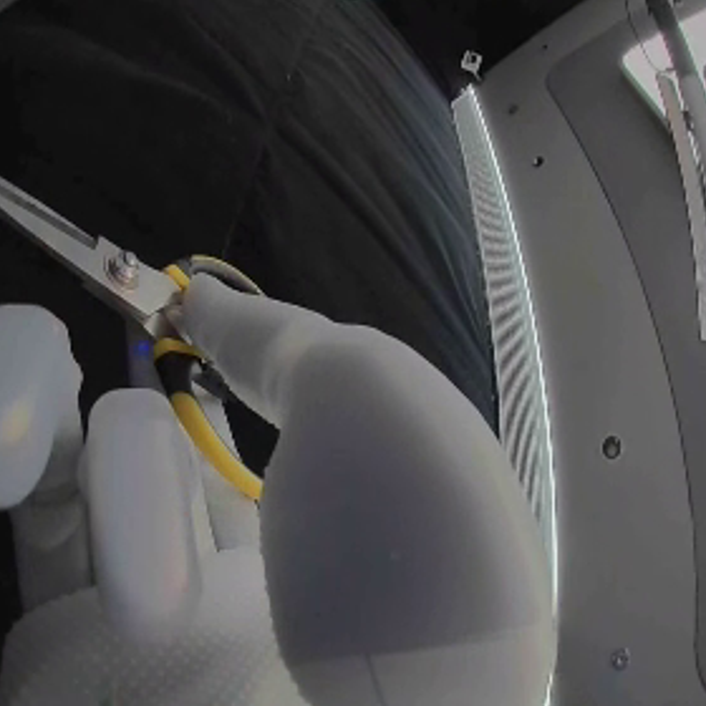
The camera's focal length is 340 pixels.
[request] The surface at (543, 422) farther than the surface at (94, 346) by?
[reply] 96.1 centimeters
[request] How far is the surface at (573, 561) from me, looking through this camera?
[reply] 109.4 centimeters
[request] From where the camera sits, does the surface at (185, 74) lie nearer than the surface at (86, 114)? (Y/N)
[reply] N
[request] Please tell me whether the surface at (213, 187) or the surface at (331, 144) is farther from the camera.
[reply] the surface at (331, 144)
